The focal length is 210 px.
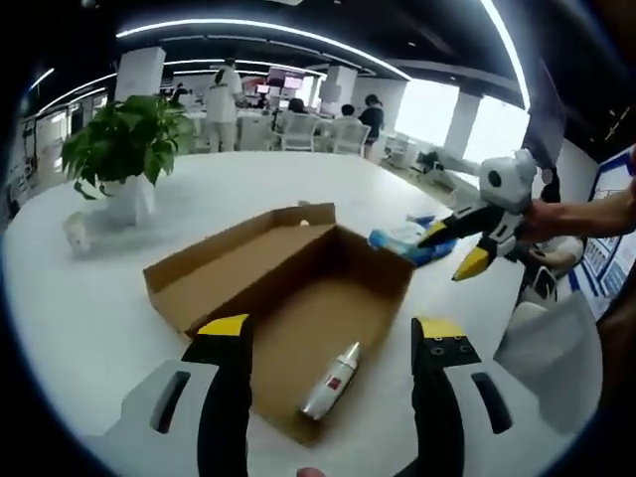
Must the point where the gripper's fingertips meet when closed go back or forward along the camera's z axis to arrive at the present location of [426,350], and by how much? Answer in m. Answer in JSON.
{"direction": "back", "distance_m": 0.050}

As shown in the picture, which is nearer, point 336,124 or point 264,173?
point 264,173

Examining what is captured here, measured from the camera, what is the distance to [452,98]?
382.6 cm

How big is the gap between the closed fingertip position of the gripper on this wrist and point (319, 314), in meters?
0.192

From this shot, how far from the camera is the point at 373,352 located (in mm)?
262

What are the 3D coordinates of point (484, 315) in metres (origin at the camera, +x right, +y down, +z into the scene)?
(0.353, 0.190, 0.345)

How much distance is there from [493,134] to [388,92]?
3.318m

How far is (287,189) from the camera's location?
66.0 cm

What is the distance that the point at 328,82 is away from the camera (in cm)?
323.8

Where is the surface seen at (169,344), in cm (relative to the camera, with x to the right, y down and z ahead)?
(-21.3, 15.4, 19.3)

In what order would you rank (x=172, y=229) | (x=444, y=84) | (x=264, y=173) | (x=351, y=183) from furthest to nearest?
1. (x=444, y=84)
2. (x=351, y=183)
3. (x=264, y=173)
4. (x=172, y=229)

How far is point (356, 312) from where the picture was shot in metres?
0.316

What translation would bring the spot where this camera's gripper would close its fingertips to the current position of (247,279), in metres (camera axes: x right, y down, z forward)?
(-0.090, 0.007, 0.106)

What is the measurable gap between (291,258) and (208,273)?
5.09 inches

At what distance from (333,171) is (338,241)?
0.614 meters

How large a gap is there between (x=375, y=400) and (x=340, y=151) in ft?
10.031

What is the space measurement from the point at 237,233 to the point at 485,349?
528 mm

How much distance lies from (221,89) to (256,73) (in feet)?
14.331

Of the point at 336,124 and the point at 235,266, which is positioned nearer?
the point at 235,266

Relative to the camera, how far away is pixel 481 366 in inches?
2.04

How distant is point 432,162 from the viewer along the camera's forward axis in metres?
4.232

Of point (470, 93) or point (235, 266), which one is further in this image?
point (470, 93)

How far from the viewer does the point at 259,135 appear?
2.803 metres

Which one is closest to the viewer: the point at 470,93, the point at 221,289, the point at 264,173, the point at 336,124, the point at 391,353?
the point at 221,289

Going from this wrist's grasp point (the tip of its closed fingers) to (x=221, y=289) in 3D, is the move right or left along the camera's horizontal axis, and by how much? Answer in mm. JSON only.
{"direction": "left", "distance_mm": 121}

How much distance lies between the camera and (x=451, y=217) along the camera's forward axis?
0.257m

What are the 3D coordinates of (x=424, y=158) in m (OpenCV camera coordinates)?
(2.285, -1.684, 4.347)
